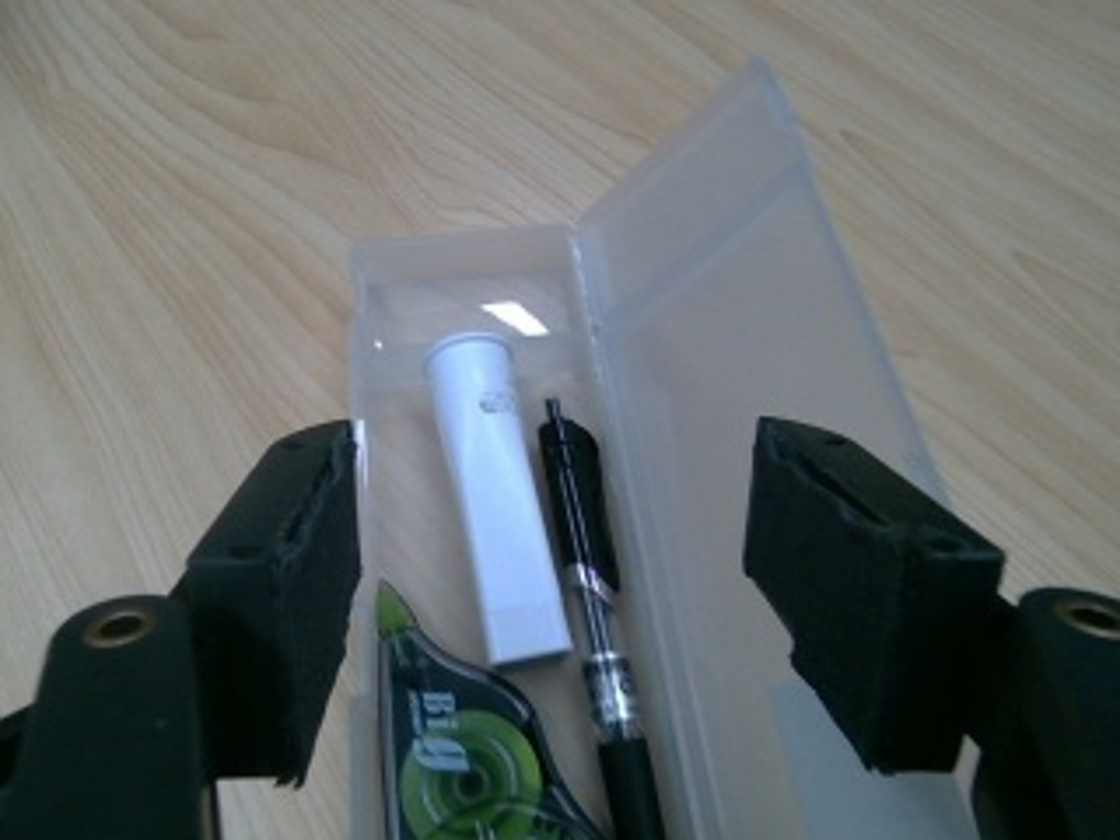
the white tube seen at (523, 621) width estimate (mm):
19
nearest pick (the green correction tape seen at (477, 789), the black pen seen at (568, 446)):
green correction tape
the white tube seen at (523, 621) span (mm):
89
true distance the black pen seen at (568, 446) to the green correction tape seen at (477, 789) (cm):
9.0
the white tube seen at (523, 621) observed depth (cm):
17.9
